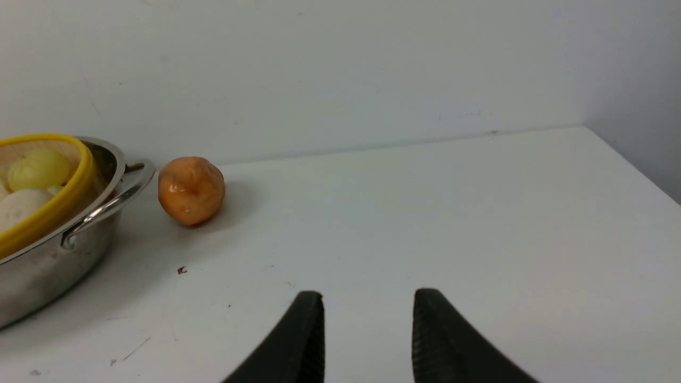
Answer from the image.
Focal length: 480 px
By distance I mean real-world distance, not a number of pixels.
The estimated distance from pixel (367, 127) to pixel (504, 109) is 6.5 inches.
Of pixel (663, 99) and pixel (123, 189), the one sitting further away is pixel (663, 99).
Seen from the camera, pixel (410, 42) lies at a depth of 21.0 inches.
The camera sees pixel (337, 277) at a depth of 15.8 inches.
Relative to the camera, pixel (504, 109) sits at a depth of 22.9 inches.
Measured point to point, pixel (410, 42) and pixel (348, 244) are 9.6 inches apart.
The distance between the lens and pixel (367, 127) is 23.3 inches.
